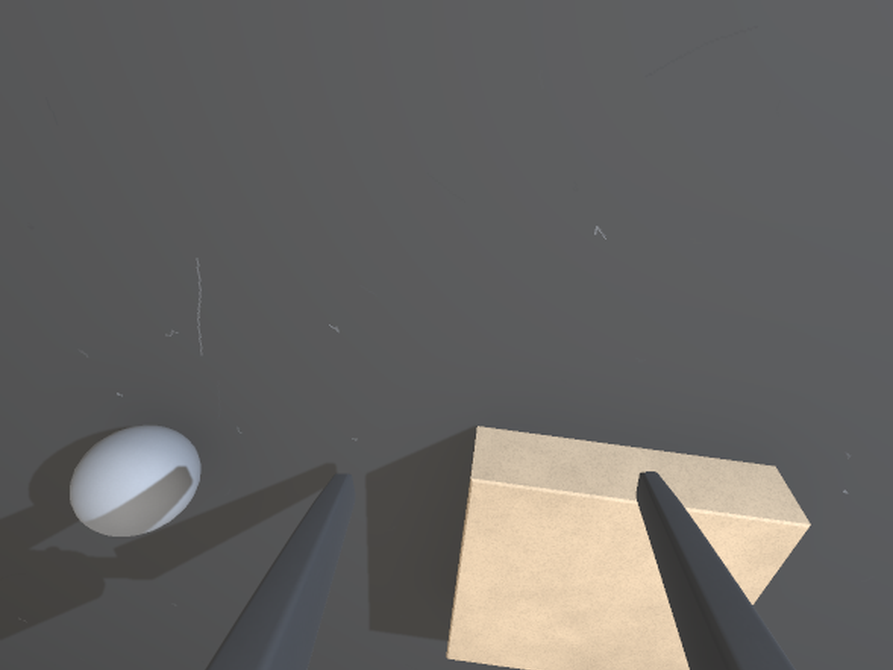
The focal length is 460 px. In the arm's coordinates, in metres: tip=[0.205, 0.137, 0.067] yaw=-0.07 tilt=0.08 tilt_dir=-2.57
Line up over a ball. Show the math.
Ball: at (135, 481)
Where the gripper would land: (504, 345)
Offset right in the image ≈ -0.136 m
Offset up in the image ≈ -0.043 m
Image right, in the arm's axes = (cos(yaw), sin(yaw)) = (cos(-0.07), sin(-0.07)) = (0.998, -0.070)
Image up, in the arm's axes = (-sin(yaw), cos(yaw)) = (0.070, 0.998)
Move = offset right × image right + offset up × image up = -0.136 × (0.998, -0.070) + (-0.043) × (0.070, 0.998) = (-0.139, -0.033) m
Goal = tip + move = (0.205, 0.137) + (-0.139, -0.033) = (0.066, 0.104) m
Length of the move = √((-0.139)² + (-0.033)²) = 0.143 m
Lined up to begin with (within 0.02 m)? 0.143 ≥ 0.02, so no
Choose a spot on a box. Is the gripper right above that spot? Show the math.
Box: at (592, 554)
Where the gripper would land: (504, 345)
Offset right in the image ≈ 0.036 m
Offset up in the image ≈ -0.078 m
Image right, in the arm's axes = (cos(yaw), sin(yaw)) = (cos(-0.07), sin(-0.07)) = (0.998, -0.070)
Image up, in the arm's axes = (-sin(yaw), cos(yaw)) = (0.070, 0.998)
Move = offset right × image right + offset up × image up = 0.036 × (0.998, -0.070) + (-0.078) × (0.070, 0.998) = (0.030, -0.080) m
Goal = tip + move = (0.205, 0.137) + (0.030, -0.080) = (0.235, 0.057) m
Length of the move = √(0.030² + (-0.080)²) = 0.085 m
Lined up (within 0.02 m)? 0.085 ≥ 0.02, so no
